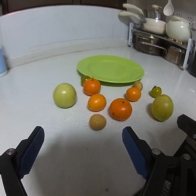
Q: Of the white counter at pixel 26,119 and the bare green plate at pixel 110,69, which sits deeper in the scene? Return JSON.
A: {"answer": "bare green plate"}
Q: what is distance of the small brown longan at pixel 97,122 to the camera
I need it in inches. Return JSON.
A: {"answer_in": 7.2}
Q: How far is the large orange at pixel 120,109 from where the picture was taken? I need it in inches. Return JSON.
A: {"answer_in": 7.6}
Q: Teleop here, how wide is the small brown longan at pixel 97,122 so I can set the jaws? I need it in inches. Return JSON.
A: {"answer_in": 1.1}
